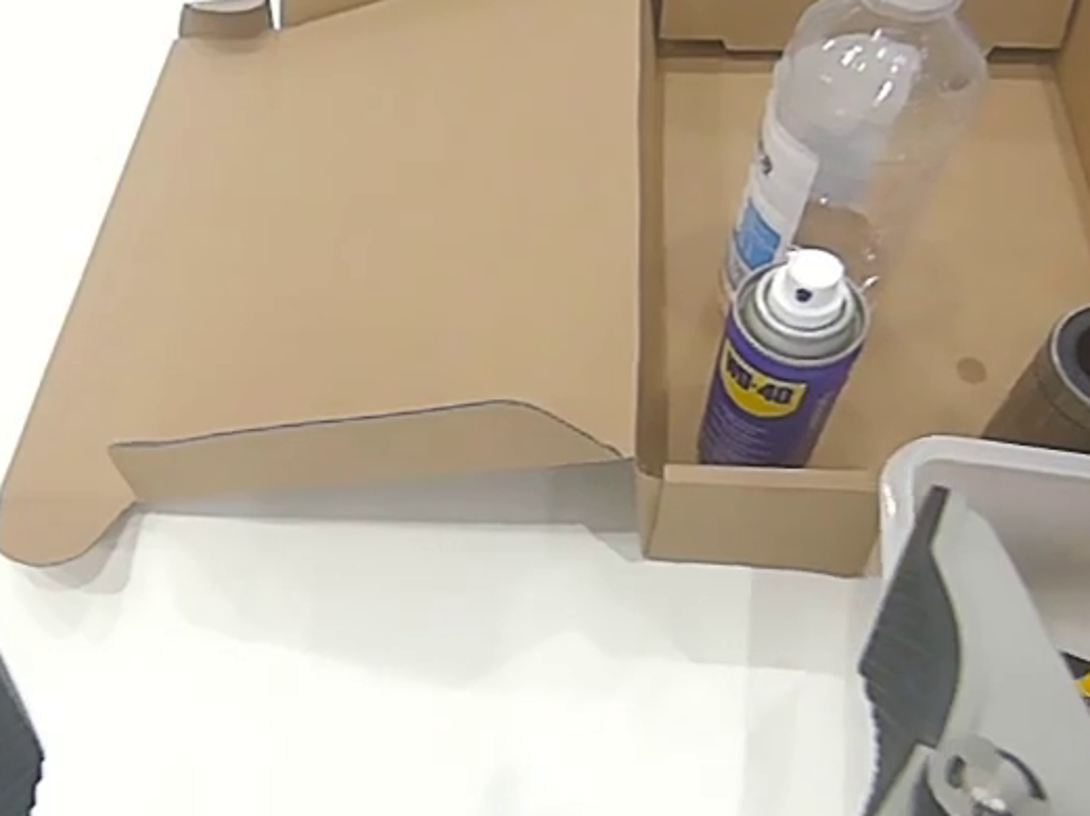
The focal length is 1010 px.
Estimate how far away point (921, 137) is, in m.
0.322
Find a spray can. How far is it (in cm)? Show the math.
Location: (800, 323)
Edge pixels: (721, 345), (847, 378)
Span in pixels = sqrt((847 - 721)^2 + (378 - 345)^2) = 130 px
Physical span ≈ 4.2 cm
Distance from the camera = focal length * physical span / span in pixels = 1010 * 4.2 / 130 = 32.6 cm
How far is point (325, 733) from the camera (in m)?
0.367
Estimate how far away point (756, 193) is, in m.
0.371
